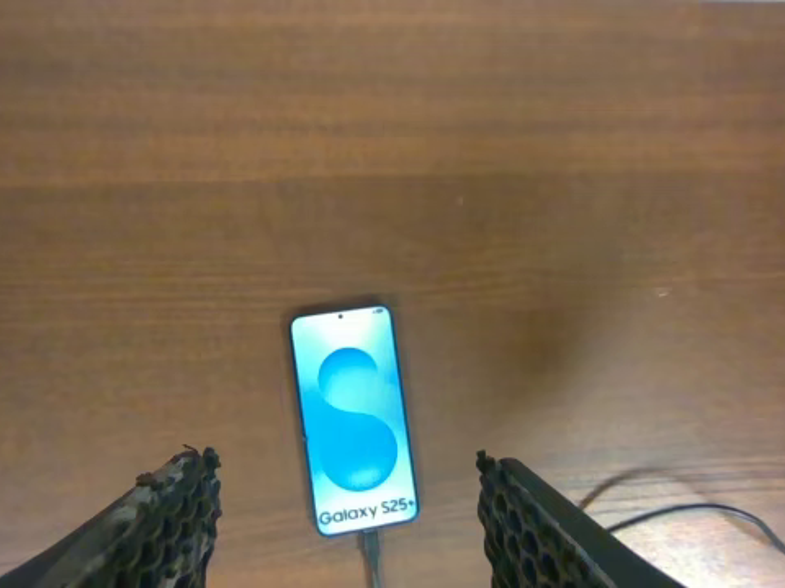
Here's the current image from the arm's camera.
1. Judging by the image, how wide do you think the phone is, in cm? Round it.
7 centimeters
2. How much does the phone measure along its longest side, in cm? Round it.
16 centimeters
